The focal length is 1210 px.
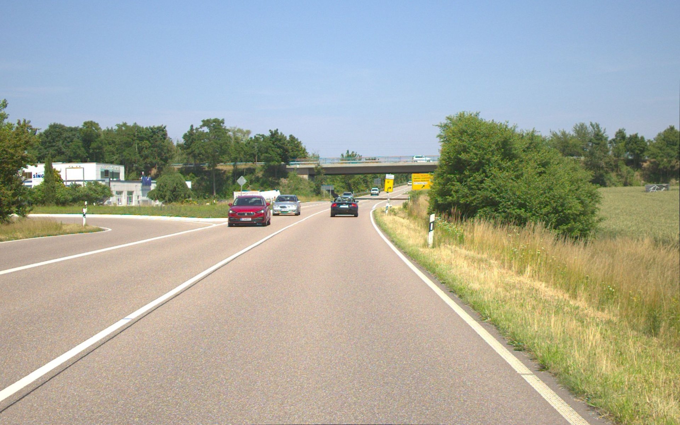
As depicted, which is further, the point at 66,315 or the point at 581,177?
the point at 581,177

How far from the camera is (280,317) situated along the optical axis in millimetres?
14732

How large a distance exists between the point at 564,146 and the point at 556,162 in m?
2.90

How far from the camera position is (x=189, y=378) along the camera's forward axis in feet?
32.7

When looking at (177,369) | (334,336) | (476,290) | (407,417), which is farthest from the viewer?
(476,290)

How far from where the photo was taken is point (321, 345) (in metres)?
12.2

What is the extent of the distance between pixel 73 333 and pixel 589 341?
536cm

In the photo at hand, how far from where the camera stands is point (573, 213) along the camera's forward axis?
5219cm

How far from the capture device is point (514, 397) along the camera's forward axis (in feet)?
29.8

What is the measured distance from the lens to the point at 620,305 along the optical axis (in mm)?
17625

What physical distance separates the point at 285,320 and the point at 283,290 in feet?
14.1

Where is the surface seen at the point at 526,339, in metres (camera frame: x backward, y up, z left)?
(-12.14, -1.31, -1.89)

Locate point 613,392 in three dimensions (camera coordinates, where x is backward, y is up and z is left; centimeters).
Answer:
(-870, -131, -198)

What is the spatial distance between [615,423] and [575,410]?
0.56m

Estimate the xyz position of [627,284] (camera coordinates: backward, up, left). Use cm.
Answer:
(-1939, -121, -463)

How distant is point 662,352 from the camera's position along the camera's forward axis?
12064mm

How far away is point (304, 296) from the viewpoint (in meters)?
17.7

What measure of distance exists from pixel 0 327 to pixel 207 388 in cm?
481

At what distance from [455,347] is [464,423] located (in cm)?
393

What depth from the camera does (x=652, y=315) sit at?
16.1 metres

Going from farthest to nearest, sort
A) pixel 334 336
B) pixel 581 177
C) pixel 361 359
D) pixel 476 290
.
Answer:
pixel 581 177 > pixel 476 290 > pixel 334 336 > pixel 361 359

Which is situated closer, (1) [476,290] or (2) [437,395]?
(2) [437,395]

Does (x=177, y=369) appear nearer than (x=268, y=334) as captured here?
Yes
